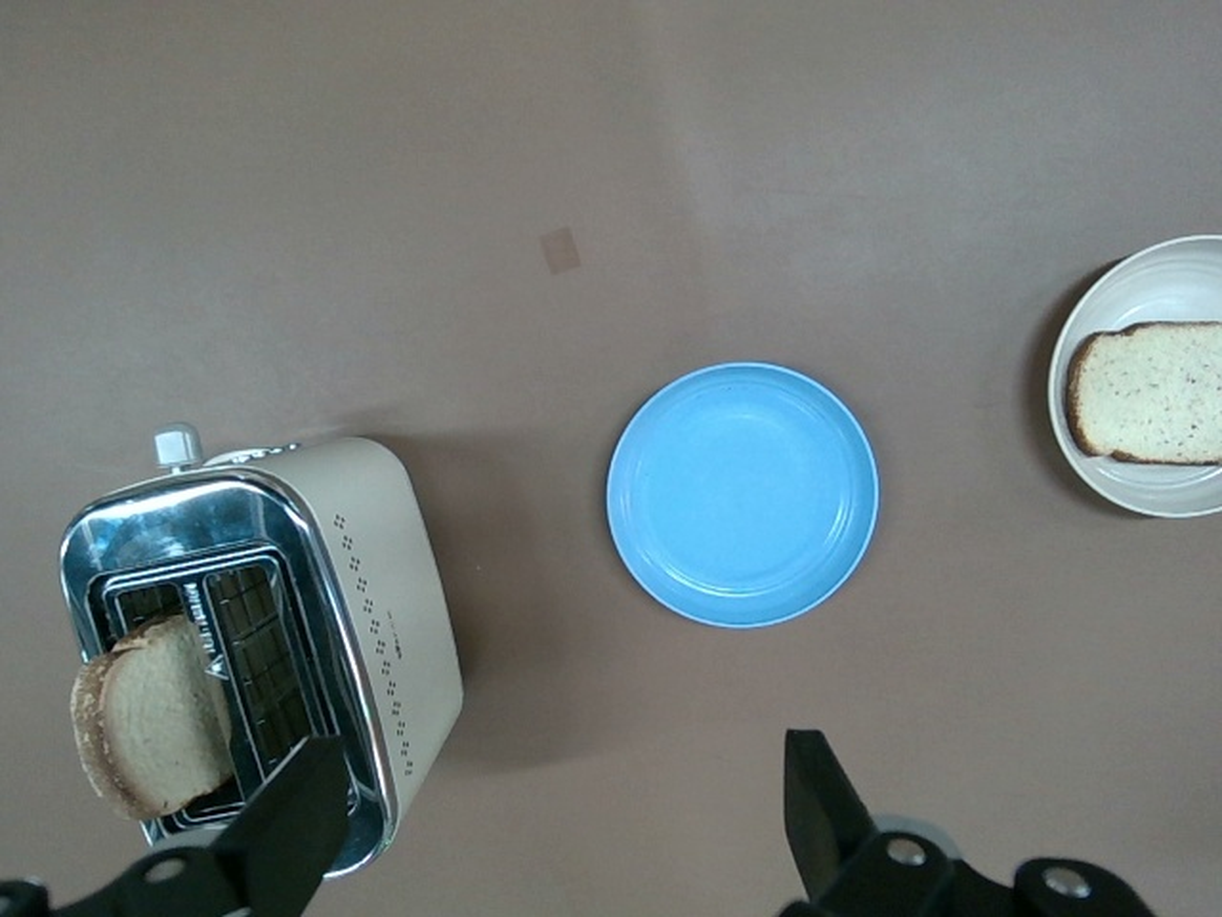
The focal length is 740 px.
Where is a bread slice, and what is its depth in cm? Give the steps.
Pixel: (149, 717)
Edges: (116, 644), (185, 803)
Size in the image = sqrt((185 - 116)^2 + (803 - 644)^2) = 173 px
Real size: about 9.5 cm
Distance from the camera = focal length * real size / size in the image = 740 * 9.5 / 173 = 40.6 cm
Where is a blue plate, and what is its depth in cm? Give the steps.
Pixel: (745, 476)
Edges: (608, 495), (877, 495)
Size in the image = 877 - 608 = 269 px
Real size: about 19.8 cm
Distance from the camera = focal length * real size / size in the image = 740 * 19.8 / 269 = 54.5 cm
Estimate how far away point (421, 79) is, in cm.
53.0
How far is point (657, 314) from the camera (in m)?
0.548
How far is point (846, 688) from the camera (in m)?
0.585
